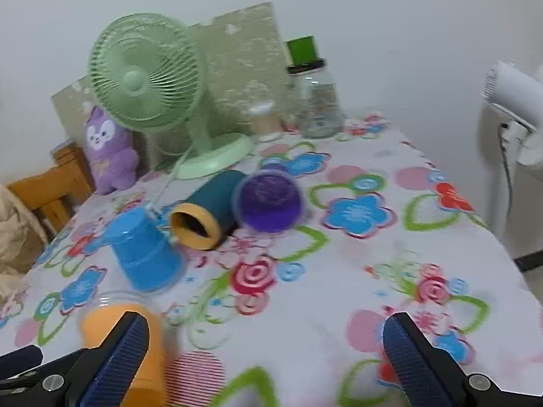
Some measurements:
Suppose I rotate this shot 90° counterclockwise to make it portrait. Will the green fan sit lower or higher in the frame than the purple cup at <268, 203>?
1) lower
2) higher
1) lower
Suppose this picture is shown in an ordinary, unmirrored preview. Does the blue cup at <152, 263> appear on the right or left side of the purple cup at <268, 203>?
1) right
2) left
2) left
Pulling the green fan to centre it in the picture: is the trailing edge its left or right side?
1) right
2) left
2) left
